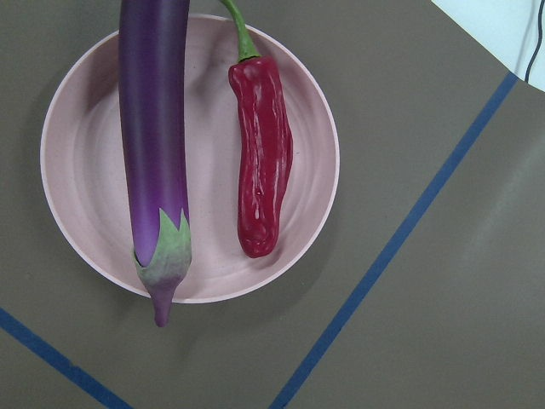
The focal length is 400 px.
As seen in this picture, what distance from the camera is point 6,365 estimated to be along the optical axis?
0.869 ft

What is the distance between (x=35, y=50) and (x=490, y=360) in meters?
0.418

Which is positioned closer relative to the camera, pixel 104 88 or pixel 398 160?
pixel 104 88

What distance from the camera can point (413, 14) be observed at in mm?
331

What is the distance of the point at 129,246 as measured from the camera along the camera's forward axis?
271 mm

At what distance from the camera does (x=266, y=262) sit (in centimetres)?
27.8

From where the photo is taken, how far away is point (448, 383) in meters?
0.305

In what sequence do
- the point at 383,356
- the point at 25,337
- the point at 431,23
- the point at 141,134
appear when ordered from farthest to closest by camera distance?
the point at 431,23, the point at 383,356, the point at 25,337, the point at 141,134

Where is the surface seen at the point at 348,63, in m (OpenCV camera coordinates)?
(0.061, -0.115, 0.318)

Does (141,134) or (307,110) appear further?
(307,110)

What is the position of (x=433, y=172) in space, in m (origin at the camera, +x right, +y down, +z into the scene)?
(0.130, -0.027, 0.319)

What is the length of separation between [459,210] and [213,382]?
0.231m

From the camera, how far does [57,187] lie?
256 mm

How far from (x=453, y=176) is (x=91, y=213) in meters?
0.277

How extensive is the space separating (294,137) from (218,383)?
188 mm

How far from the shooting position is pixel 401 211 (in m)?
0.313

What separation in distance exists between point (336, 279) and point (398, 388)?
9.5cm

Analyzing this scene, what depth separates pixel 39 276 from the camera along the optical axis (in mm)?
273

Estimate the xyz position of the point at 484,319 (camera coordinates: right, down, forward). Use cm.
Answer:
(16.9, 9.0, 31.4)

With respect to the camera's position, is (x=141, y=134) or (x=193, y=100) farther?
(x=193, y=100)

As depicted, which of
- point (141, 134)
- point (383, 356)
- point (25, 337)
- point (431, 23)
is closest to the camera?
point (141, 134)

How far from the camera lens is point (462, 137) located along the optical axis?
1.069 feet

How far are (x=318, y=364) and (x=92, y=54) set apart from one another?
0.268 metres
